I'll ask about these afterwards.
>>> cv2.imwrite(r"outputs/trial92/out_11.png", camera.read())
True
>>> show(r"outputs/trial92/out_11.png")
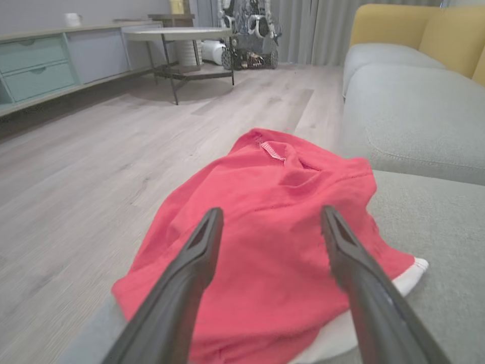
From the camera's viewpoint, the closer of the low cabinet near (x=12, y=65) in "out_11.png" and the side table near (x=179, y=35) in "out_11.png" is the low cabinet.
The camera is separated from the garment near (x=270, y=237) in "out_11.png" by 0.17 meters.
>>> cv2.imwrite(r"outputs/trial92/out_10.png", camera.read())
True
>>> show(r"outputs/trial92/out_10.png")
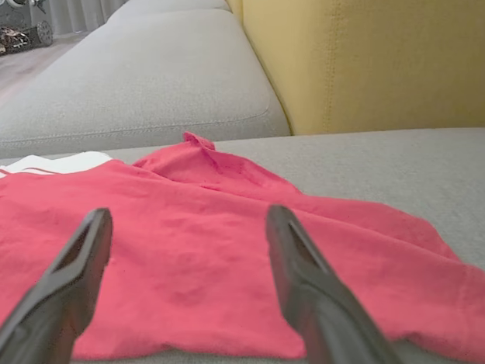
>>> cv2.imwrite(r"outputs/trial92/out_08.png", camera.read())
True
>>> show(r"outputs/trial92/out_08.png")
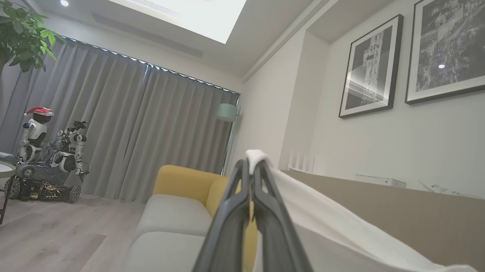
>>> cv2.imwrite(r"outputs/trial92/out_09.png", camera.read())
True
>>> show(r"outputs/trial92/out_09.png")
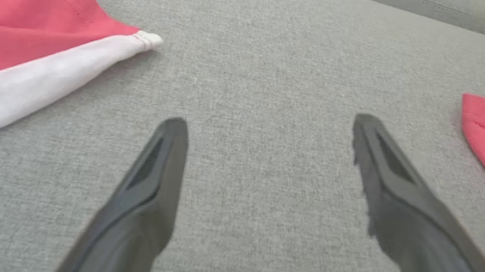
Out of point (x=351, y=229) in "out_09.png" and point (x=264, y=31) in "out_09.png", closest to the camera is point (x=351, y=229) in "out_09.png".
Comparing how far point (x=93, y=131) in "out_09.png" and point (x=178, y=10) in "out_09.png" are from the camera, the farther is point (x=178, y=10) in "out_09.png".
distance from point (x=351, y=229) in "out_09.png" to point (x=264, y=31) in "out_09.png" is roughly 0.15 meters
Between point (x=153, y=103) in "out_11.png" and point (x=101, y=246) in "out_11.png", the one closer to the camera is point (x=101, y=246) in "out_11.png".
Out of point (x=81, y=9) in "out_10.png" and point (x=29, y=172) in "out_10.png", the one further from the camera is point (x=81, y=9) in "out_10.png".
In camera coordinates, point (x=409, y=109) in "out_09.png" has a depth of 0.27 meters.
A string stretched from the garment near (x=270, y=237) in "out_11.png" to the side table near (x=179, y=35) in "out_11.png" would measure 1.91 meters.
